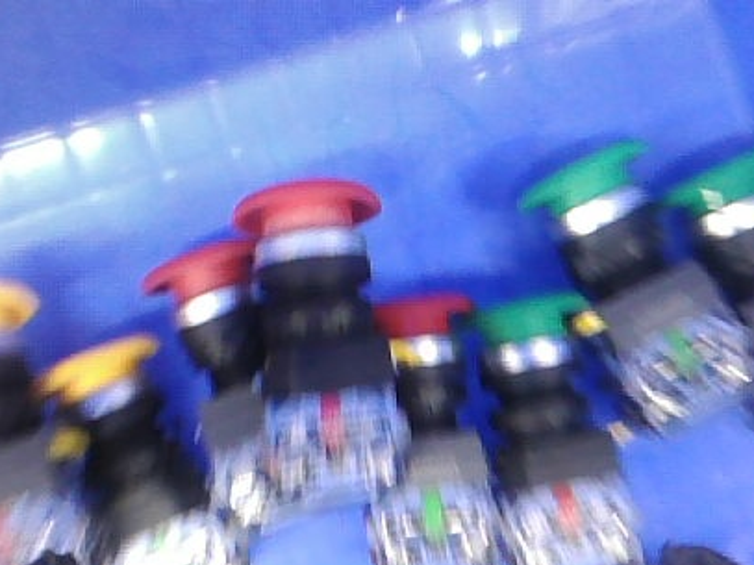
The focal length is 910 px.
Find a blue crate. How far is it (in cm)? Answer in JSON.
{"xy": [56, 143], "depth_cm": 26.4}
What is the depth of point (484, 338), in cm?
24.8
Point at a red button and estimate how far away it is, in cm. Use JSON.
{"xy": [414, 315], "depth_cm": 23.9}
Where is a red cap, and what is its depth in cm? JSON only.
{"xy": [282, 208], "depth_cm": 21.6}
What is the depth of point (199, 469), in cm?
24.5
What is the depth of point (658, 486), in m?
0.27
